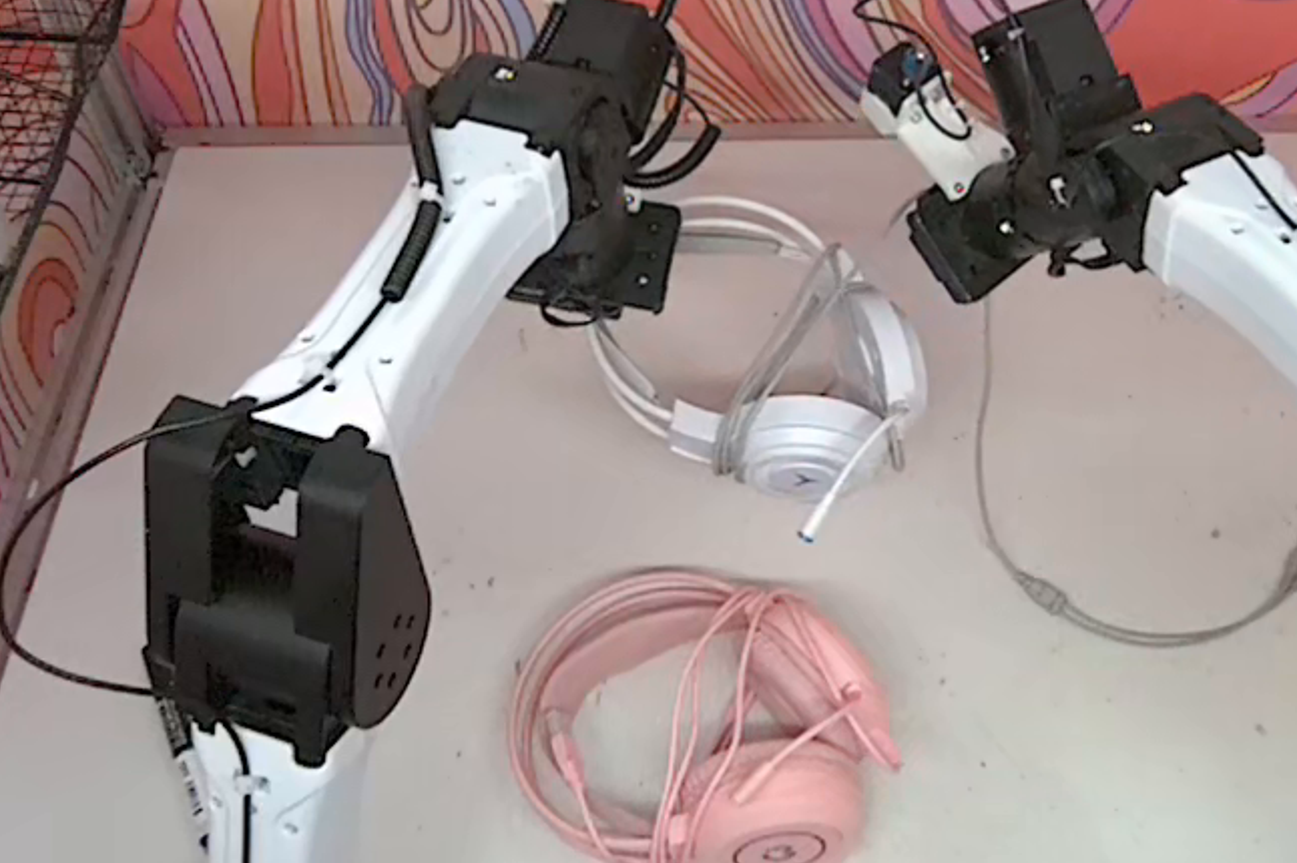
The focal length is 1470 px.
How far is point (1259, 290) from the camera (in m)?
0.64
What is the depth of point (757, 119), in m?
1.28
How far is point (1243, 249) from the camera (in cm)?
64.4
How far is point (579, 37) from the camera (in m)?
0.77
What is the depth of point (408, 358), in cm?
57.6
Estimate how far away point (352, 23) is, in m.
1.19
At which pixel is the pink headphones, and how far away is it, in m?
(806, 731), 0.773 m
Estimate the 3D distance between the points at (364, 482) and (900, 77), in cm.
44.0
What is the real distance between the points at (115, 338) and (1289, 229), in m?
0.85
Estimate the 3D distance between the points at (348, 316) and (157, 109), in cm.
77.0
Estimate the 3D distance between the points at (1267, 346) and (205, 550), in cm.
44.6
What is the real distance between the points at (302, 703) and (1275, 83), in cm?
99.8
